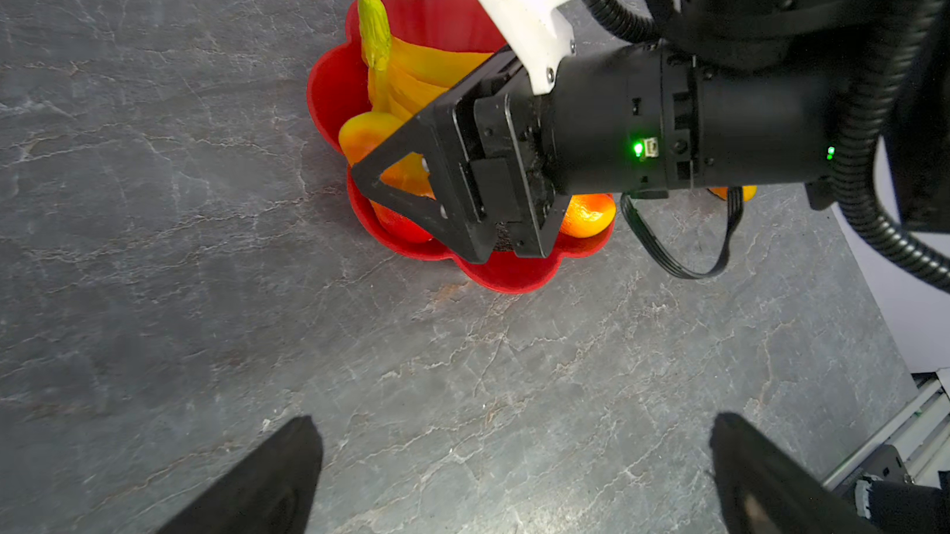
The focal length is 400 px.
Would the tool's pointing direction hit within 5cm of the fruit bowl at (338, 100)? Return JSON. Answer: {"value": false}
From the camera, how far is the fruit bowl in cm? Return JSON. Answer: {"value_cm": 27.0}
